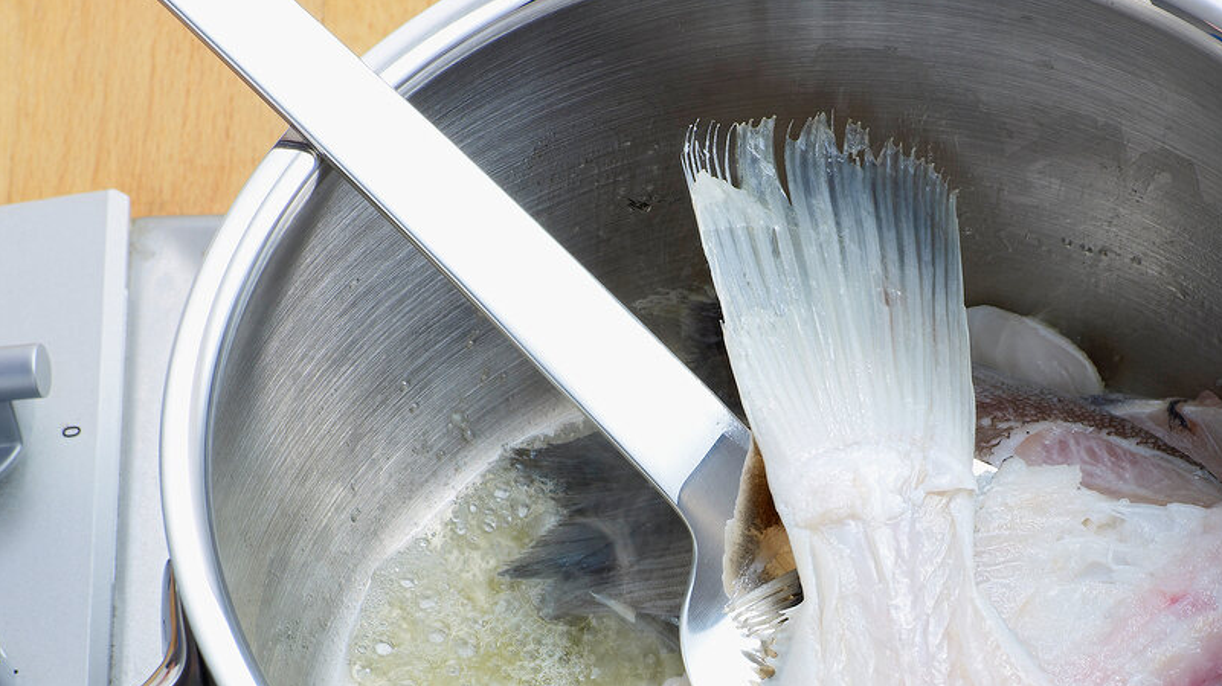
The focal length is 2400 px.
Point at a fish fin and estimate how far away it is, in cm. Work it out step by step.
Pixel: (839, 299)
Endpoints: (769, 122), (910, 487)
Size in pixels = sqrt((910 - 769)^2 + (487 - 122)^2) = 391 px
True size: about 8.2 cm
Distance = focal length * true size / size in pixels = 2400 * 8.2 / 391 = 50.3 cm
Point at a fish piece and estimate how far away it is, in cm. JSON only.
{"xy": [891, 615], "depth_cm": 46.1}
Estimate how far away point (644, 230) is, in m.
0.536
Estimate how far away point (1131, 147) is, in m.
0.495
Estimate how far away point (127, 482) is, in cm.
53.9
